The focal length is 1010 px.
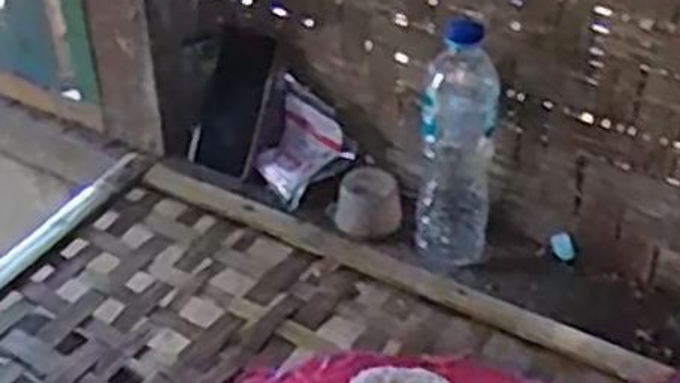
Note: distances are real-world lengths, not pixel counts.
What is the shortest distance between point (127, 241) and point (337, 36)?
0.297 meters

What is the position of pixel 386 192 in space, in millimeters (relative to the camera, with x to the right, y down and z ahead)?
(43, 1, 951)

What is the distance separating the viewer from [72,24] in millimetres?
1035

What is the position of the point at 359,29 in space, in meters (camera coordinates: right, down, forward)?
(0.017, -0.148, 0.932)

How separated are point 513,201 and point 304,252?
0.788 feet

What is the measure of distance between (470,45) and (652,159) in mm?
172

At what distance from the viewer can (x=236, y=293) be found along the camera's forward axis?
0.767 meters

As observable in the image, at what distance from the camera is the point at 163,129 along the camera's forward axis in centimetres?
104.7

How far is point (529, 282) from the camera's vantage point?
911 mm

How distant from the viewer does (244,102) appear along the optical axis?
40.31 inches

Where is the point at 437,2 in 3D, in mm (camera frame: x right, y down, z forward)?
(81, -159, 859)

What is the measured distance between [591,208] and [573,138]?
7.2 cm

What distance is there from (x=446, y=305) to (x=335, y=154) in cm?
28.8

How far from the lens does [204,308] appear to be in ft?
2.471

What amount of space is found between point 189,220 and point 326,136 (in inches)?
9.12

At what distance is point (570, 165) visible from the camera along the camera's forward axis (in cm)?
88.6

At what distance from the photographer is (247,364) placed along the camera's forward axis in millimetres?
708

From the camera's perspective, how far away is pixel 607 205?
0.885 meters
